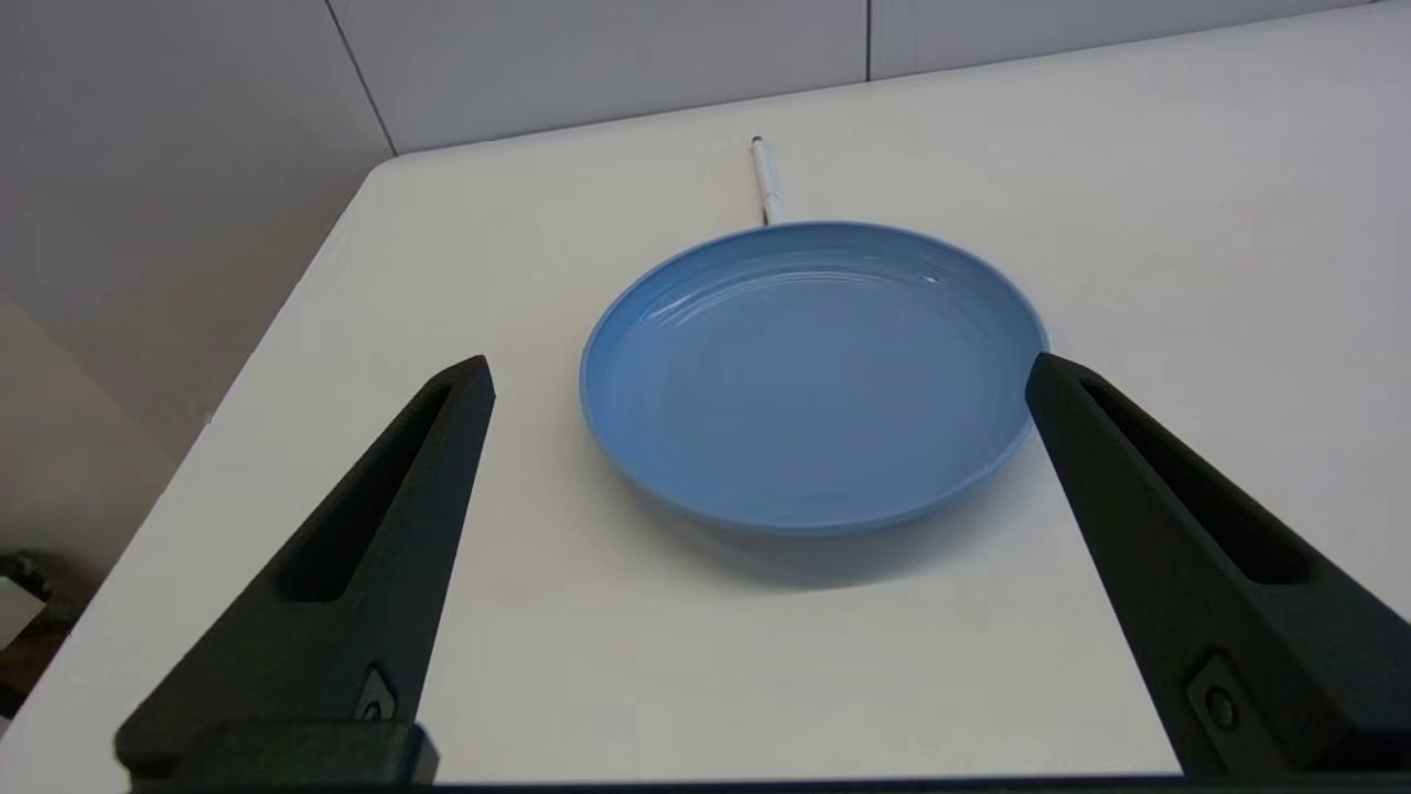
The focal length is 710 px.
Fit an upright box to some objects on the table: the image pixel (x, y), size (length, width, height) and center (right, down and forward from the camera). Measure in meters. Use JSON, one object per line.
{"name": "blue plate", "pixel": [795, 378], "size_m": [0.190, 0.187, 0.026], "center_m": [0.047, -0.015, 0.324]}

